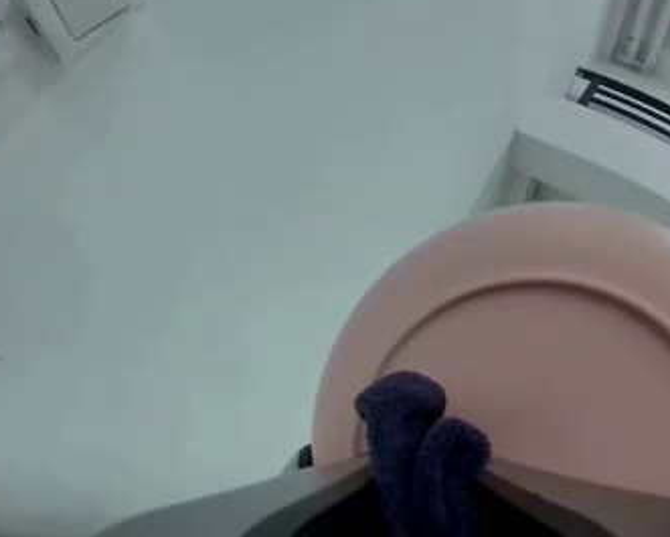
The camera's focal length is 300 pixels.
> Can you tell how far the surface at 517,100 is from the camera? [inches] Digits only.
39.0
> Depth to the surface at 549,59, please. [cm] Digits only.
105.8
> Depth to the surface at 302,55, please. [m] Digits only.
0.387
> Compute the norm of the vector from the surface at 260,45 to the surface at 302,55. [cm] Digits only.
6.6
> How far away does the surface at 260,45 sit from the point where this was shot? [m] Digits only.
0.344
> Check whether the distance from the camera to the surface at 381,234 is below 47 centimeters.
no
